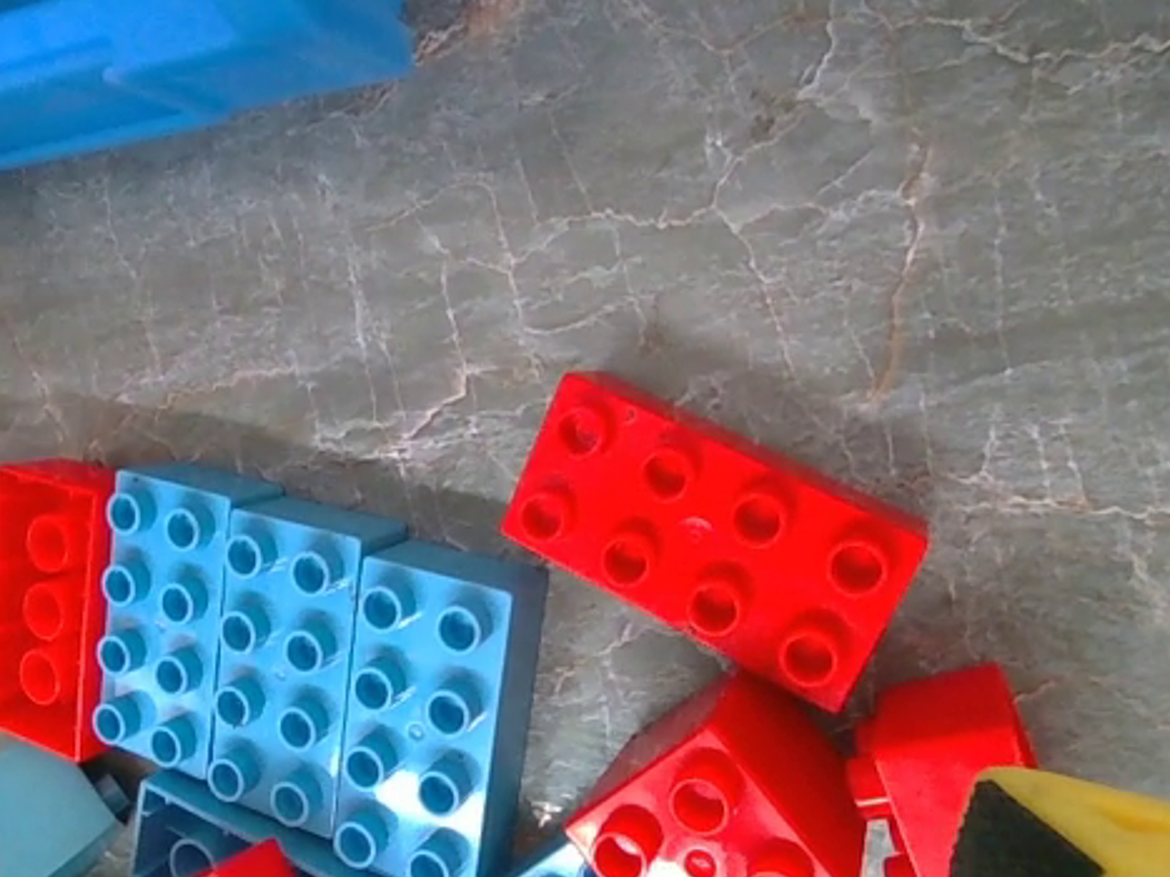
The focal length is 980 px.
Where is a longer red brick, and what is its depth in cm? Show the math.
Location: (720, 534)
Edges: (534, 446), (888, 623)
Size in the image = √((888 − 534)² + (623 − 446)²) = 396 px
True size ≈ 6.3 cm
Distance from the camera = focal length × true size ÷ size in the image = 980 × 6.3 ÷ 396 = 15.6 cm
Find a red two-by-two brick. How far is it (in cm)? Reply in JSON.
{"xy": [720, 830], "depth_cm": 14.5}
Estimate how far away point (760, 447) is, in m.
0.170
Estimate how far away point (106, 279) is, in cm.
23.6
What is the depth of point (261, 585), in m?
0.199
